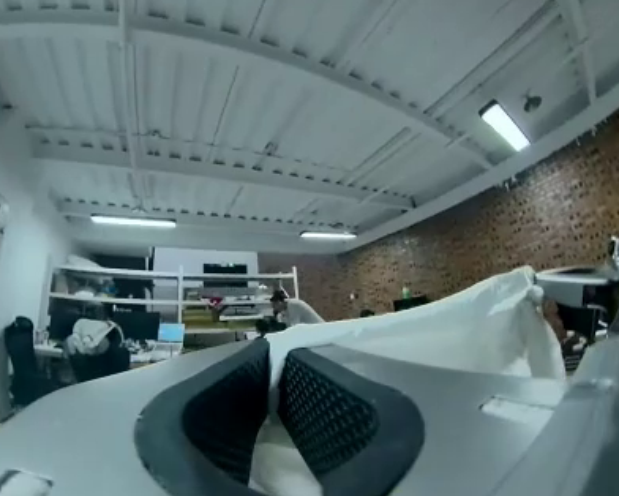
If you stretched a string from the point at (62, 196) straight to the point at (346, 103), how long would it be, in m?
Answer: Approximately 4.035 m.
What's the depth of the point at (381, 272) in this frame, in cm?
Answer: Estimated at 476.8 cm.
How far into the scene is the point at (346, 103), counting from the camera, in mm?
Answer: That's 1856 mm.
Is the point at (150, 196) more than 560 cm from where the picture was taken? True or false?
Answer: False.
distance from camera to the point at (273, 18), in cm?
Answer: 103.2 cm from the camera.
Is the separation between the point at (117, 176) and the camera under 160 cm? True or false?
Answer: False.
